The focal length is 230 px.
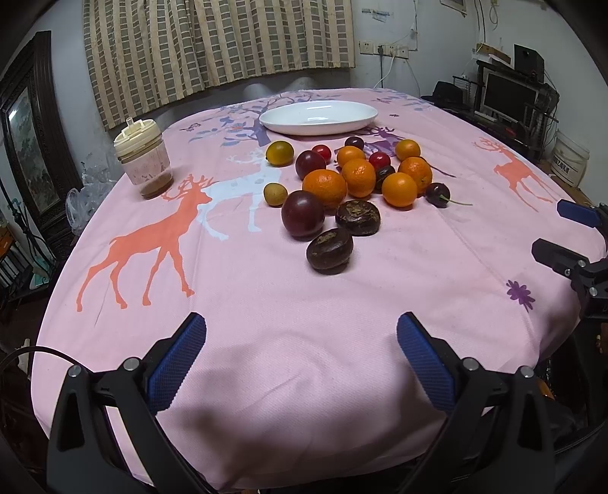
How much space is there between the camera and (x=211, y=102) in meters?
1.011

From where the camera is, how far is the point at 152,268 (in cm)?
20.9

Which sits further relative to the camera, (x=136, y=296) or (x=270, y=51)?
(x=270, y=51)

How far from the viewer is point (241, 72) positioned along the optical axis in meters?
0.860

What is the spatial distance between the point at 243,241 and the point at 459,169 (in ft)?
1.098

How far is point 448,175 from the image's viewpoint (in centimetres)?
27.7

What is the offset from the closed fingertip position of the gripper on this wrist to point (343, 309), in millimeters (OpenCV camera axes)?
(30, 6, 27)

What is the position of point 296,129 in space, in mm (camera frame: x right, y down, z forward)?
(-7, -211, 371)

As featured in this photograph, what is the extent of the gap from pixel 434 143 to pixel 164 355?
19.12 inches

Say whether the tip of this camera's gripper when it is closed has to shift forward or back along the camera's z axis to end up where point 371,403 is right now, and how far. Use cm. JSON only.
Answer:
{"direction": "back", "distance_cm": 2.5}

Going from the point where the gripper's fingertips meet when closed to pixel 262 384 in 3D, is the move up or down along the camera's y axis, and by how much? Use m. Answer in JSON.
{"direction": "down", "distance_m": 0.047}

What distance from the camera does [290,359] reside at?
0.444 ft

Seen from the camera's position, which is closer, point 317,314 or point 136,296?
point 317,314

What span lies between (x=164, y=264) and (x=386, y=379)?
0.727 ft

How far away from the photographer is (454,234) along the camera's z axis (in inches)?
7.69

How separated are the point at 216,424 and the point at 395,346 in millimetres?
121

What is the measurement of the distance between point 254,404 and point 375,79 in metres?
1.547

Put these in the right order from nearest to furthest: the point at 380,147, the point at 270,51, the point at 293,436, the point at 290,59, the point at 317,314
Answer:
1. the point at 293,436
2. the point at 317,314
3. the point at 380,147
4. the point at 270,51
5. the point at 290,59

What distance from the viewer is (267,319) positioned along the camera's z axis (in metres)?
0.160

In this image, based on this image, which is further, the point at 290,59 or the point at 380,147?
the point at 290,59

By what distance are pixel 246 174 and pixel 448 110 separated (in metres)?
1.356

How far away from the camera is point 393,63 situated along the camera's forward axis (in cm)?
99.7

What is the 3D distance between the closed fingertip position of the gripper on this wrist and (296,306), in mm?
35

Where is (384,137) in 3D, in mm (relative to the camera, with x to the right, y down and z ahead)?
(155, -210, 379)

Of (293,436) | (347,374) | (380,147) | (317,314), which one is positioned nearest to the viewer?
(293,436)

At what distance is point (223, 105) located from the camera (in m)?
1.043

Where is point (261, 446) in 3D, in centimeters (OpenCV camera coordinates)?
(-2.2, 10.9, 9.4)
